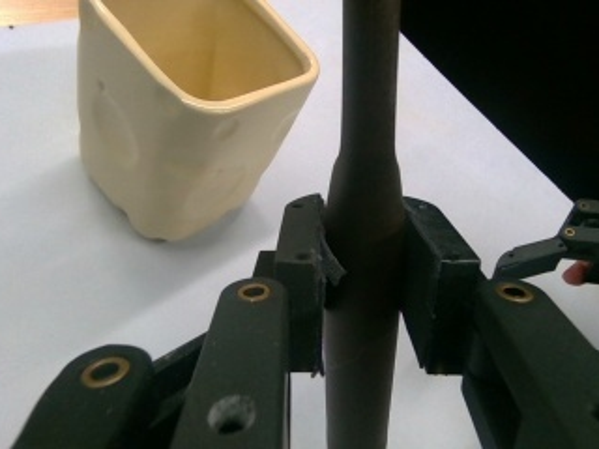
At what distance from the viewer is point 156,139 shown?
161 millimetres

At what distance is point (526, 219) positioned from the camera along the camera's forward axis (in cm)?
38.9

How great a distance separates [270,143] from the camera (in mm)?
202

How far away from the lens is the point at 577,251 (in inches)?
8.30

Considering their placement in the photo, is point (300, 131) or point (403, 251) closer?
point (403, 251)

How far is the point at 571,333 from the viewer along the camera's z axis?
6.0 centimetres

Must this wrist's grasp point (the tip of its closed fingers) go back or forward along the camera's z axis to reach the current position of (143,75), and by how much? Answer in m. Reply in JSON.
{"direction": "forward", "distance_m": 0.035}

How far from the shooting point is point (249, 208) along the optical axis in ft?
0.876

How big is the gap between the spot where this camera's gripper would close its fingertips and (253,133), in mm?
87

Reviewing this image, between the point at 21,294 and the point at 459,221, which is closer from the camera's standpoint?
the point at 21,294

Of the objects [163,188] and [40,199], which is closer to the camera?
[163,188]

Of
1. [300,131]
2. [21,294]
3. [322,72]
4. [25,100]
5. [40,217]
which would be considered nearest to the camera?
[21,294]

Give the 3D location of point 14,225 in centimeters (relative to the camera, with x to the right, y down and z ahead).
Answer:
(-14.1, 0.0, 20.4)

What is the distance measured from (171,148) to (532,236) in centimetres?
35.2

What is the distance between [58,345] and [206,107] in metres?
0.128

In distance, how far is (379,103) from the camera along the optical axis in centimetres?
8.0

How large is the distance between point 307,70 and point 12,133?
169 millimetres

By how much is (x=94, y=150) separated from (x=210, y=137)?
8.3cm

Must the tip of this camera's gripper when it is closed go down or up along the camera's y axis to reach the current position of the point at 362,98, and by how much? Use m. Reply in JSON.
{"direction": "up", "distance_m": 0.032}

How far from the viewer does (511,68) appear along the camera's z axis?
0.777 m

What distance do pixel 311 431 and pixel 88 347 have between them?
11.6 cm

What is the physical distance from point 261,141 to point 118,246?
0.097m

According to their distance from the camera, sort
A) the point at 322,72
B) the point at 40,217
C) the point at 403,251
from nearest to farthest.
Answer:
the point at 403,251 < the point at 40,217 < the point at 322,72

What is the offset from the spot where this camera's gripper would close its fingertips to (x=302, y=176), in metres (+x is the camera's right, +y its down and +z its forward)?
(-0.013, -0.042, 0.189)

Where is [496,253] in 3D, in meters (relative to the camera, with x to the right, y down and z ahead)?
(0.172, 0.025, 0.346)

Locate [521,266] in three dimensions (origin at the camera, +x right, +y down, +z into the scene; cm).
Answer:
(12.0, 2.3, 21.3)

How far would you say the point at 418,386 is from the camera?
0.246 metres
